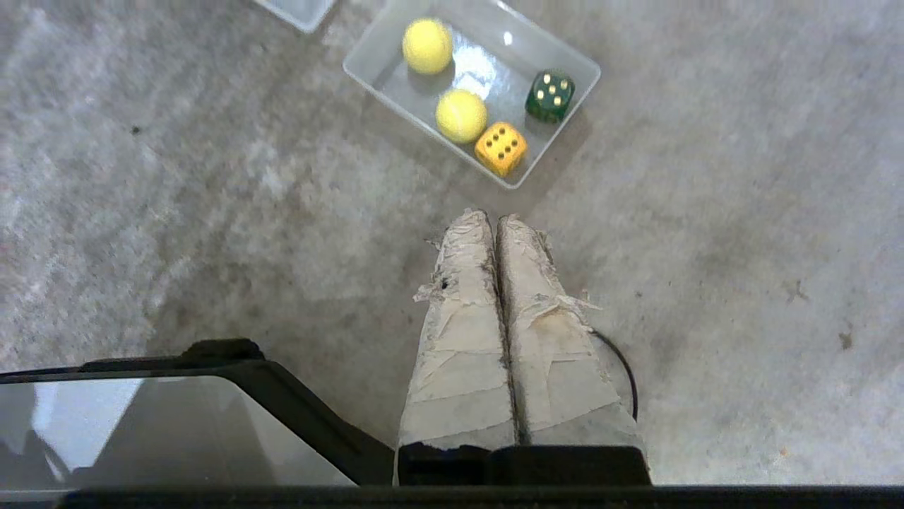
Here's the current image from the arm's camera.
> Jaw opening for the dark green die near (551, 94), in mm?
50 mm
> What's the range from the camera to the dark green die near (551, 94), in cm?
55.1 cm
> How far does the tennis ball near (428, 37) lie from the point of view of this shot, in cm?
56.2 cm
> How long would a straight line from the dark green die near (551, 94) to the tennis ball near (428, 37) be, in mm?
167 mm
